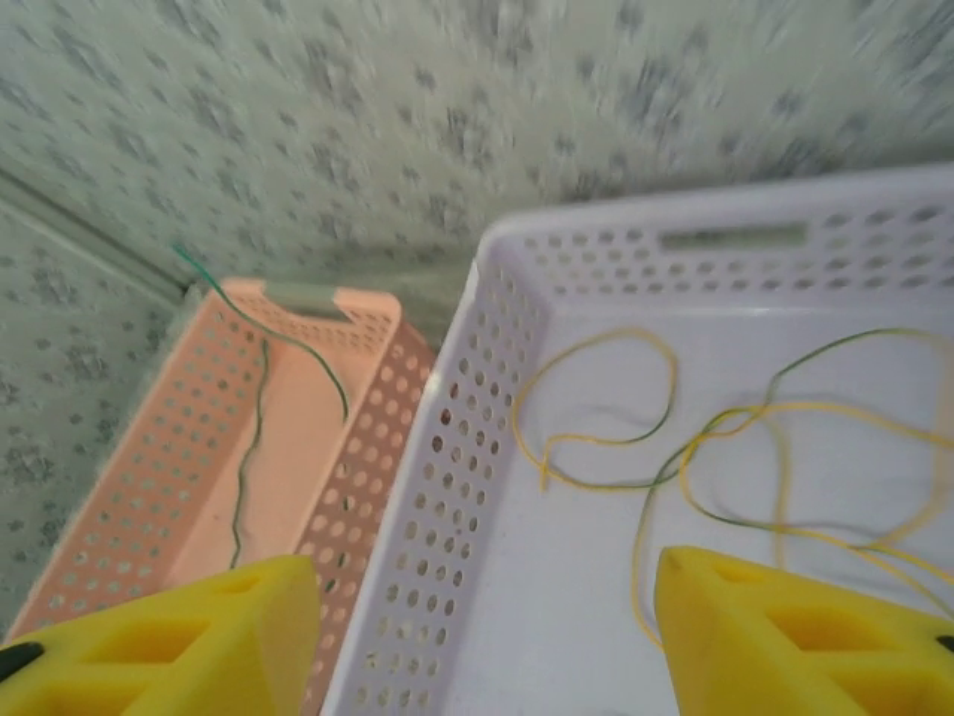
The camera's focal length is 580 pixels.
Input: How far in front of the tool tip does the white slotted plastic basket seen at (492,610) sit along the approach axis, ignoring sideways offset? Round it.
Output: 15 cm
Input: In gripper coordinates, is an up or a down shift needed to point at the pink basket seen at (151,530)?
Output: down
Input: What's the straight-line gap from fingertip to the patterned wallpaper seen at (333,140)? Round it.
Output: 36 cm
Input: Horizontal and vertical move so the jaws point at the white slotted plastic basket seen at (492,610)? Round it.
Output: right 1 cm and down 18 cm
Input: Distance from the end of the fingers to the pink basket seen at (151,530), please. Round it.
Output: 43 cm
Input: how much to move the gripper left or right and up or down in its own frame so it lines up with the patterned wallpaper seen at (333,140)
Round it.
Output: left 10 cm and up 4 cm
